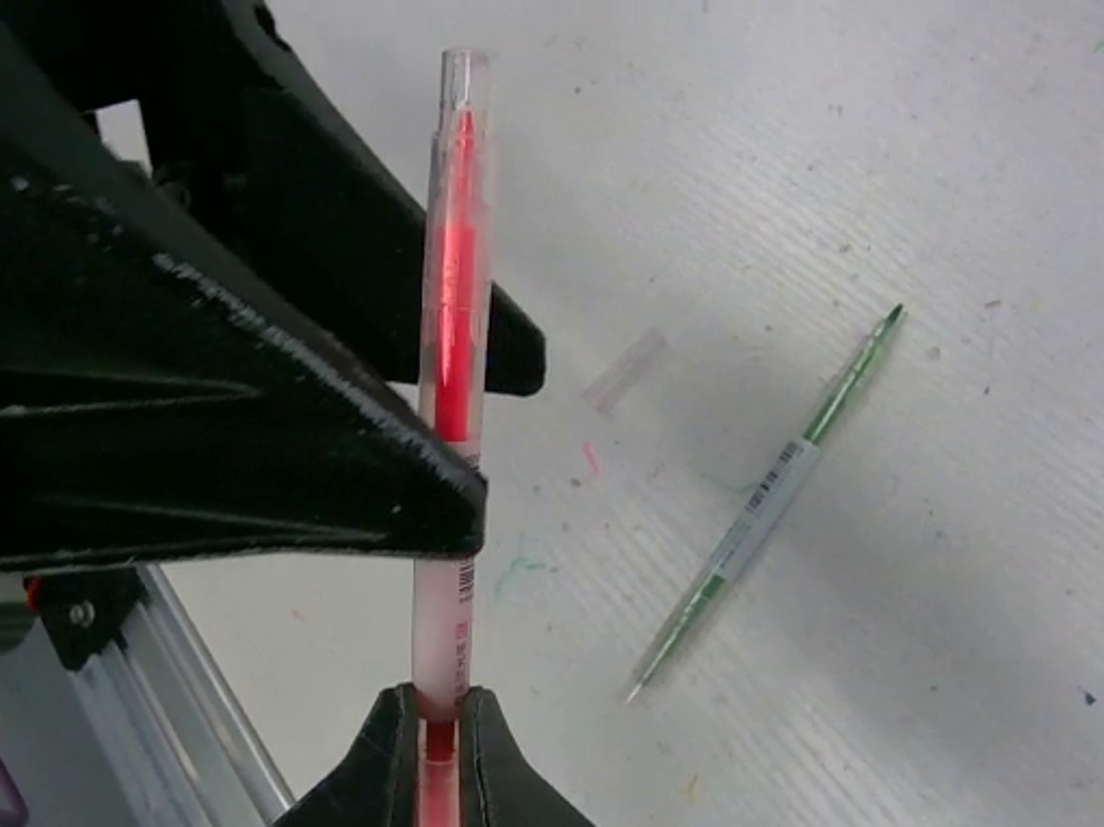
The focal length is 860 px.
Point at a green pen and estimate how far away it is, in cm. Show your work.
Pixel: (799, 455)
Edge pixels: (633, 700), (901, 308)
Apparent span = √((901 − 633)² + (700 − 308)²) = 475 px
Real span ≈ 14.4 cm
Depth = focal length × real span / apparent span = 860 × 14.4 / 475 = 26.1 cm
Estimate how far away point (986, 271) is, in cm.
23.2
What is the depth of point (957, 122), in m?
0.24
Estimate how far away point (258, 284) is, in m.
0.11
